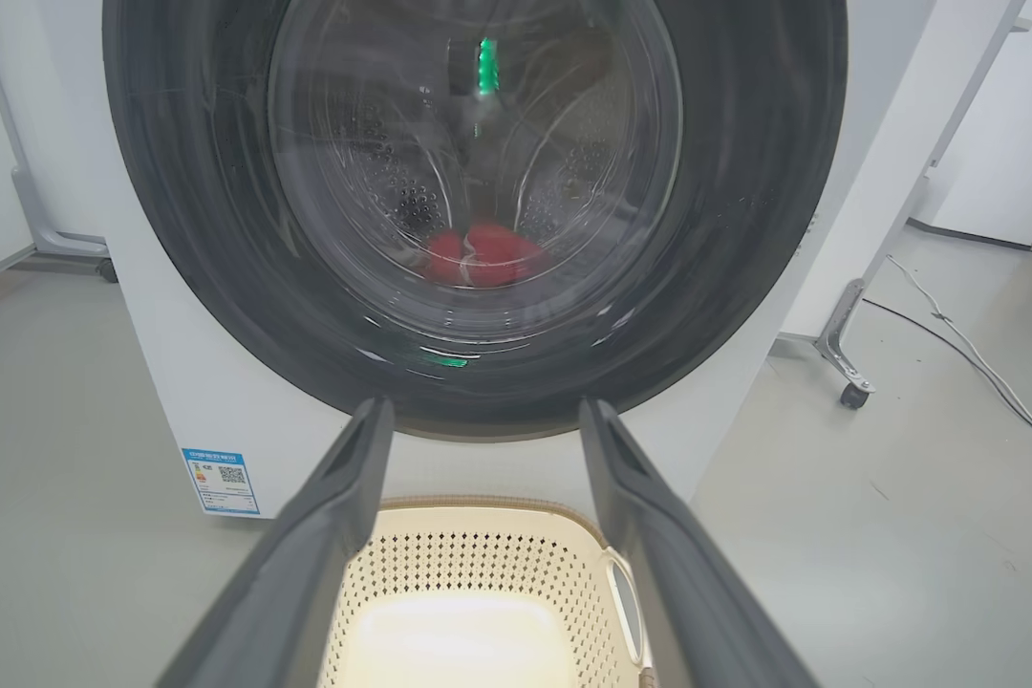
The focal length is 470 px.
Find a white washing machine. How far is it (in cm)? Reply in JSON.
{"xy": [450, 206], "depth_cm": 42.5}
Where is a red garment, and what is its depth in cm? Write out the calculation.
Location: (501, 259)
Endpoints: (430, 255), (548, 255)
Span in the image = 548 - 430 = 118 px
Physical span ≈ 11.2 cm
Depth = focal length × physical span / span in the image = 470 × 11.2 / 118 = 44.6 cm
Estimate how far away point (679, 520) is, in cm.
7.0
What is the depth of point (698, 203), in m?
0.330
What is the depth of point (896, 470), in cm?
81.6
